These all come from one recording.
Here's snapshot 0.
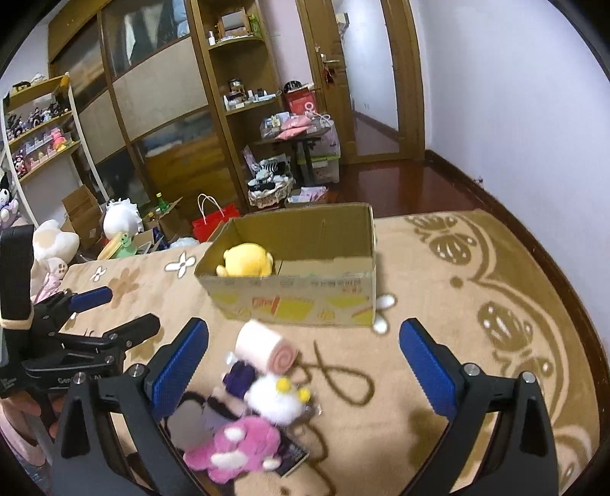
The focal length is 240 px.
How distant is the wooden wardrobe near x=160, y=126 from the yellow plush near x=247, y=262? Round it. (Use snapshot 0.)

53 in

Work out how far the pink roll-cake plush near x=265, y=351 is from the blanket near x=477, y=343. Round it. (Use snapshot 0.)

11 in

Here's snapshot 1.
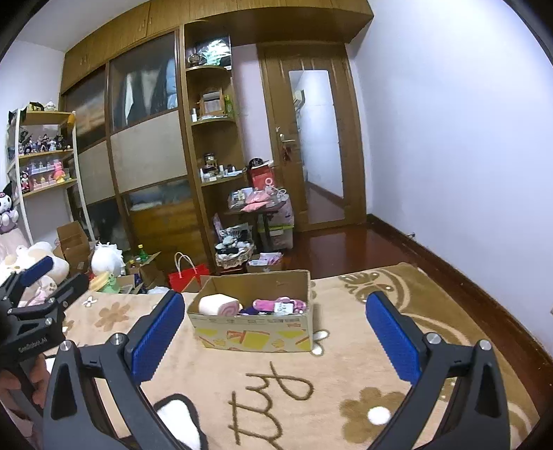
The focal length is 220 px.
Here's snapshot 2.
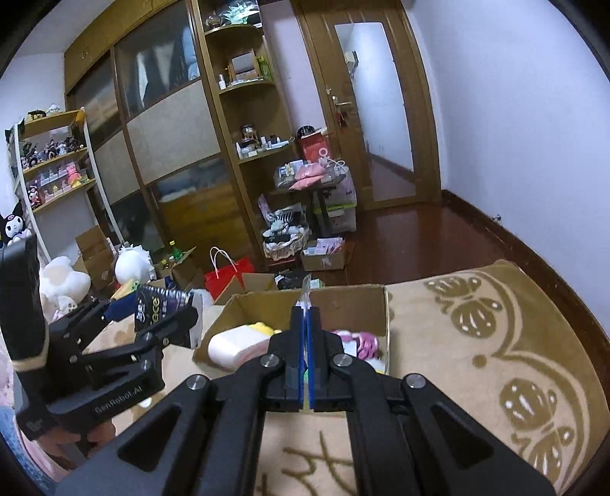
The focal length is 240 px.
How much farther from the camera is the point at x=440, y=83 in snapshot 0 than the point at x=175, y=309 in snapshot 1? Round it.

45 in

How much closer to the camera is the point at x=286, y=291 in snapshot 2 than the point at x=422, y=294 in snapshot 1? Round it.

5 in

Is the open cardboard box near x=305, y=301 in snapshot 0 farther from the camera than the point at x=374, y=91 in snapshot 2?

no

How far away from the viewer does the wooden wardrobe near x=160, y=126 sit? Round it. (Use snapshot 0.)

43 in

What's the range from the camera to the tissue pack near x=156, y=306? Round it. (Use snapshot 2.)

6 in

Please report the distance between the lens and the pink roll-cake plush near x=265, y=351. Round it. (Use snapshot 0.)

9 in

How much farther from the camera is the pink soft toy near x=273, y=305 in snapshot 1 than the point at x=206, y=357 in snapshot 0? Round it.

5 in

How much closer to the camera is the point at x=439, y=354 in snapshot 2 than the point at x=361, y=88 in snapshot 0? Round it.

49 in

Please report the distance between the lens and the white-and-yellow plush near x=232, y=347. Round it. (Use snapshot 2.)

10 in

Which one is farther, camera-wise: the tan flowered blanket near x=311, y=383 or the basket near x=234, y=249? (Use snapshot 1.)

the basket

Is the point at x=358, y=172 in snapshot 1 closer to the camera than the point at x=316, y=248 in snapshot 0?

no

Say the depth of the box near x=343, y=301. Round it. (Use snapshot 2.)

13 in

